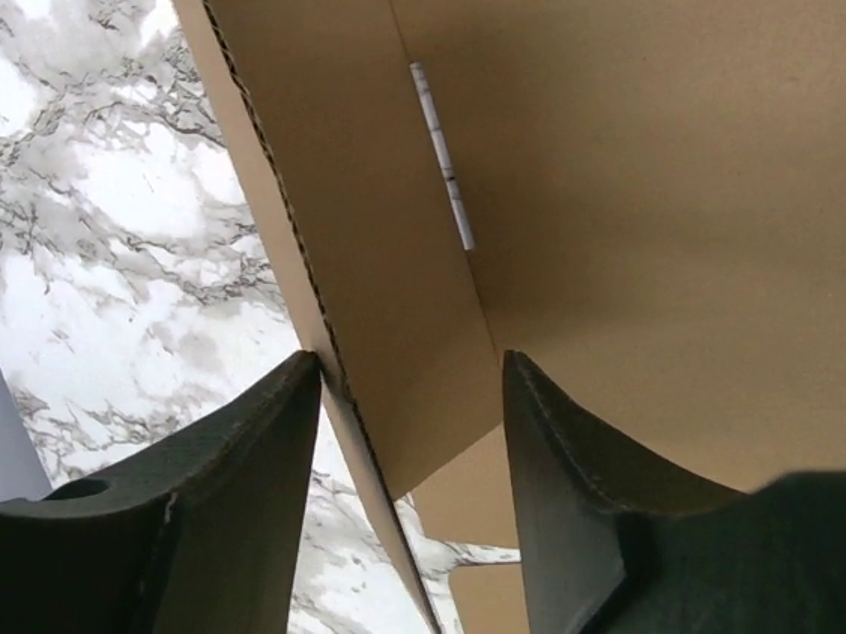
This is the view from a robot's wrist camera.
Prompt: Is the cardboard seen at (x=752, y=93) on the left or right of the gripper as seen in the photo?
[A] left [B] right
Response: [B] right

Prompt: How far should I advance the hand so its fingertips are level with the cardboard seen at (x=752, y=93)?
[A] 0.03 m [B] 0.05 m [C] 0.14 m [D] 0.09 m
Response: [B] 0.05 m

